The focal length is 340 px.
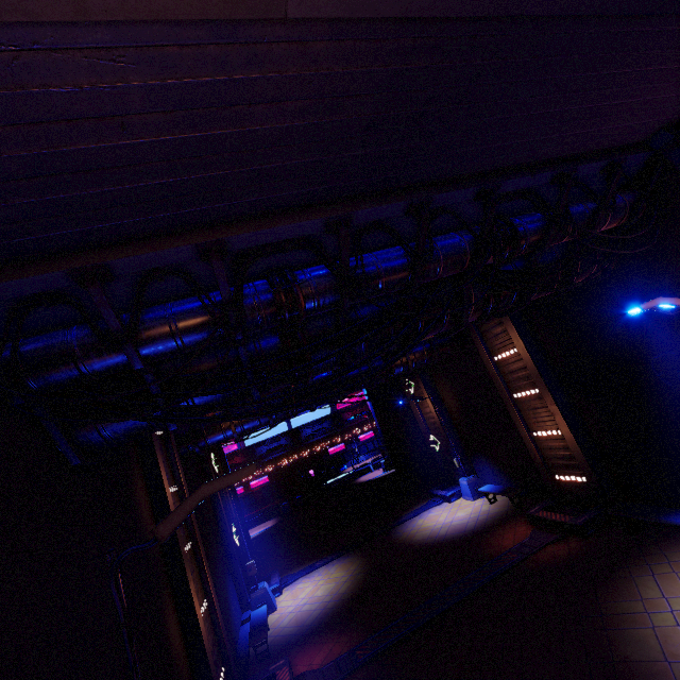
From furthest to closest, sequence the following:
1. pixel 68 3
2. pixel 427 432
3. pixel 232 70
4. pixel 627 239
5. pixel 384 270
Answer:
pixel 427 432 → pixel 627 239 → pixel 384 270 → pixel 232 70 → pixel 68 3

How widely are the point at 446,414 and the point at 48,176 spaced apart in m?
20.3

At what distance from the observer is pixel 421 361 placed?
55.6 ft

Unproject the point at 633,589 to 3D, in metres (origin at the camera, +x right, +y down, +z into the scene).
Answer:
(7.08, 6.01, 8.20)

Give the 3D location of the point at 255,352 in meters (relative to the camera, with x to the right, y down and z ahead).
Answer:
(-1.59, 0.23, 6.41)

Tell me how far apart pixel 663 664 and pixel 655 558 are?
11.4 feet

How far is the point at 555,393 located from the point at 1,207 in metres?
14.6

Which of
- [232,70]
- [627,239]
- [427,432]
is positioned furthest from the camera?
[427,432]

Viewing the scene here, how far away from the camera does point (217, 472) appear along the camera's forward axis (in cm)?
1848

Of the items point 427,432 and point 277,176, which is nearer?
point 277,176

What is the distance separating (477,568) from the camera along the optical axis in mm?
11477

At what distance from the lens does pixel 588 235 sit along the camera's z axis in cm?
818

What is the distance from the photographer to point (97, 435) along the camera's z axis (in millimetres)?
5711

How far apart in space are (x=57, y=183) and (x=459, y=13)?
13.7 feet

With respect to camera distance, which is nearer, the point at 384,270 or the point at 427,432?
the point at 384,270

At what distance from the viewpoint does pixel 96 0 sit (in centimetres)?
222

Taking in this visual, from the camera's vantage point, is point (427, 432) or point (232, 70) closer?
point (232, 70)

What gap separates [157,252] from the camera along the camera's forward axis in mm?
4465

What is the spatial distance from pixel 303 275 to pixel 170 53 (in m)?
3.56

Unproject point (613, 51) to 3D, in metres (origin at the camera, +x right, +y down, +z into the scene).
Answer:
(3.62, -3.82, 4.50)

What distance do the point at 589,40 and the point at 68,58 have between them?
556 cm

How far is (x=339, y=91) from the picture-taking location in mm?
3543

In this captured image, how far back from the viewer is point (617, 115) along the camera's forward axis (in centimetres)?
601
